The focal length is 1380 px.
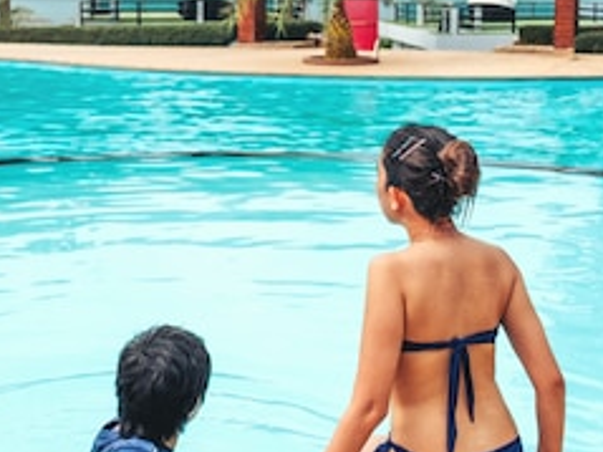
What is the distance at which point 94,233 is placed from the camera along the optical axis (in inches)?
412

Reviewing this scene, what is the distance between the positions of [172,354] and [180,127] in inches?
518

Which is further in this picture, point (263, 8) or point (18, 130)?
point (263, 8)

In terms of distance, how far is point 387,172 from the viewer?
3331 millimetres

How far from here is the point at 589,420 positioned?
677cm

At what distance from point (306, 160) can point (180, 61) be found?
1064 cm

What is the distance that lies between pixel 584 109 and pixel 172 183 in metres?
7.54

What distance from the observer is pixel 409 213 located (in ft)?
11.0

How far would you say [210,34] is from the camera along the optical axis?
93.0 ft

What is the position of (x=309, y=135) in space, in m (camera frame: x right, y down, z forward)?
(0.09, -1.05, 15.91)

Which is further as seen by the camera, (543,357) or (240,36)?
(240,36)

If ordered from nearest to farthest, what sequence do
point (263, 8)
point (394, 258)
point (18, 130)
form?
point (394, 258) → point (18, 130) → point (263, 8)

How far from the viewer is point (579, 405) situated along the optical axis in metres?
6.96

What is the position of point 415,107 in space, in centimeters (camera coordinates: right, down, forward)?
(150, -157, 1834)

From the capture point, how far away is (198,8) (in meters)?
33.0

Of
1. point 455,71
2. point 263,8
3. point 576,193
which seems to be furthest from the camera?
point 263,8

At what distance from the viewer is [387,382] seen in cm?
329

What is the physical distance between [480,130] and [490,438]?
42.9 feet

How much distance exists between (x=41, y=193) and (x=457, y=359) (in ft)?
29.6

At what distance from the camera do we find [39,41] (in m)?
29.7

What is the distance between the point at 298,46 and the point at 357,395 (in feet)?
83.2

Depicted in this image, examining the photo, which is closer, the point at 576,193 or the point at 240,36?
the point at 576,193

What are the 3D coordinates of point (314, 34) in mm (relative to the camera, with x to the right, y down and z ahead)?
(279, -4262, 30684)
